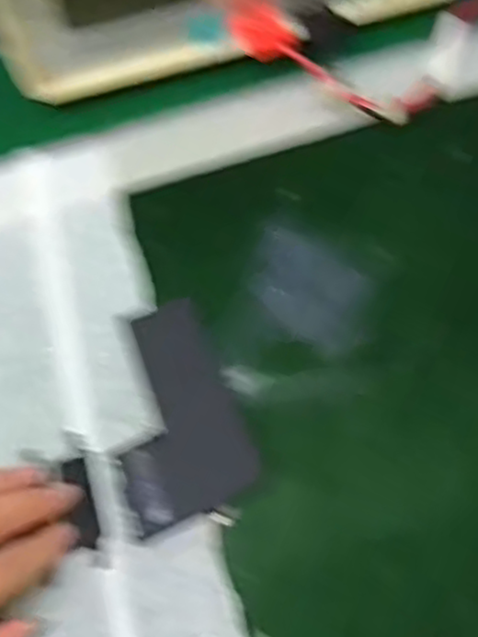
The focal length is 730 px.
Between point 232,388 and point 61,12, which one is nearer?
point 232,388

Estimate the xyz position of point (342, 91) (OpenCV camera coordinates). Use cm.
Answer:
(6.2, -13.7, 42.5)

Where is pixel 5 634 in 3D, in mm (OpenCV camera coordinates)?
(-91, 122, 314)

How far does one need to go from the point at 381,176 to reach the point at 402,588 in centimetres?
22.2

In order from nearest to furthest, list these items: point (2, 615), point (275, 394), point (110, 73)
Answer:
point (2, 615), point (275, 394), point (110, 73)

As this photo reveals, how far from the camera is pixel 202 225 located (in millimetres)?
412

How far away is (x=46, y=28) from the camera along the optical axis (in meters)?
0.411

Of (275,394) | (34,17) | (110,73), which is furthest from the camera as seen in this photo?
(110,73)

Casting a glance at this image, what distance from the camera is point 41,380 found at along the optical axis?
14.75 inches

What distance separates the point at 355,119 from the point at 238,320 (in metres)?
0.148

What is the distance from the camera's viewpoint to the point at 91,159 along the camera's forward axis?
444 mm

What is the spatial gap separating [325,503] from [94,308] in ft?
0.504

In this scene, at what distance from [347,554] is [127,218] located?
21.5cm

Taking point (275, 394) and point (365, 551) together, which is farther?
point (275, 394)

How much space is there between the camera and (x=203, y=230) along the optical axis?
410 mm

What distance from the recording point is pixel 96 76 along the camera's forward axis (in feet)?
1.462

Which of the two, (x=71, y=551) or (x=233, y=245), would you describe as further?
(x=233, y=245)

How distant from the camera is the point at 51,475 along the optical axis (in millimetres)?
351

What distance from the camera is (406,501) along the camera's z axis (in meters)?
0.331

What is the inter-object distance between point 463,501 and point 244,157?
0.229m

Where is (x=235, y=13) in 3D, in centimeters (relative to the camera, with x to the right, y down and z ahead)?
(-0.3, -19.0, 43.7)

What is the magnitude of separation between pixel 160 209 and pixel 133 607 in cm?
20.7

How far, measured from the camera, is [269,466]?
0.348m
